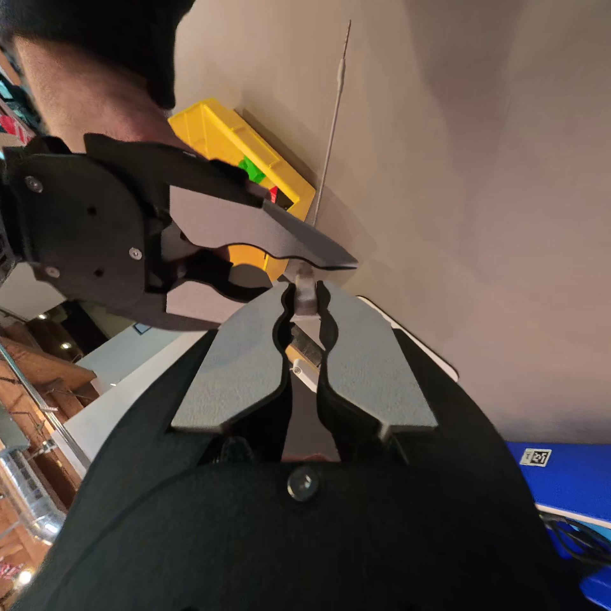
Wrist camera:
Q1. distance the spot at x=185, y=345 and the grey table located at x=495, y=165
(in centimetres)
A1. roughly 515.7 cm

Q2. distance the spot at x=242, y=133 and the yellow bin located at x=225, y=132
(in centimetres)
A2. roughly 2.6 cm

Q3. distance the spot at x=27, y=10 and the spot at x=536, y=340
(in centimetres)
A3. roughly 47.2 cm

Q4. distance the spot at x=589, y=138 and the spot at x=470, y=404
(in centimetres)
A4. roughly 23.9 cm

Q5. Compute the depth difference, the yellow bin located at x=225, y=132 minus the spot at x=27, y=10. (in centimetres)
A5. roughly 24.3 cm

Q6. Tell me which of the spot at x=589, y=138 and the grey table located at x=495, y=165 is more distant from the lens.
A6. the grey table located at x=495, y=165

